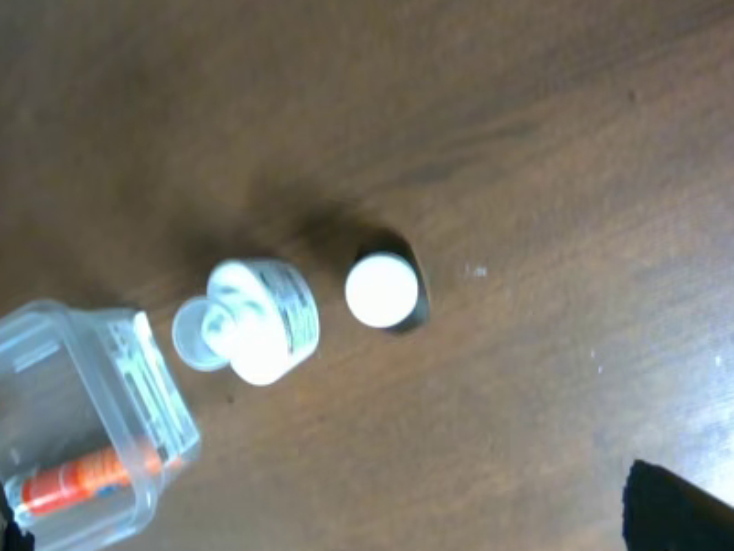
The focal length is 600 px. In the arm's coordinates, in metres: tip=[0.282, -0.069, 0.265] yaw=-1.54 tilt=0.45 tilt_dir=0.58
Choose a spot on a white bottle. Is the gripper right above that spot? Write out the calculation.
White bottle: pixel (244, 328)
Going straight down, the gripper lands at: (406, 327)
Error right in the picture ≈ -0.066 m
Error up in the picture ≈ 0.009 m
Picture right, in the arm's axes = (cos(yaw), sin(yaw)) = (cos(-1.54), sin(-1.54)) = (0.031, -1.000)
Picture up, in the arm's axes = (-sin(yaw), cos(yaw)) = (1.000, 0.031)
Move = error right * picture right + error up * picture up = -0.066 * (0.031, -1.000) + 0.009 * (1.000, 0.031) = (0.007, 0.066) m
New position = tip + move = (0.282, -0.069) + (0.007, 0.066) = (0.289, -0.003) m
Distance to move = sqrt(0.007^2 + 0.066^2) = 0.066 m
Lined up (within 0.02 m)? 0.066 >= 0.02, so no
